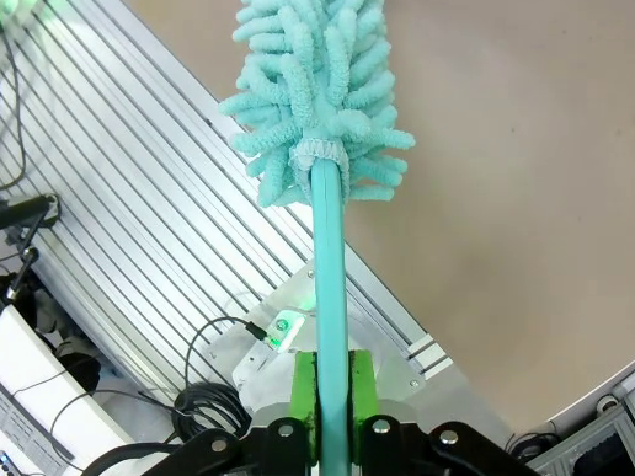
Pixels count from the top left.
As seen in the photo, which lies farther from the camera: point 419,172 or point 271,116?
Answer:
point 419,172
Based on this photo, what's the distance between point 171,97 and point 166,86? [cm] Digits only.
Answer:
1.7
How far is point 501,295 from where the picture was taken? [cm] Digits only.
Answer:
39.9
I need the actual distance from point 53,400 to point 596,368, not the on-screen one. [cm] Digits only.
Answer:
79.4
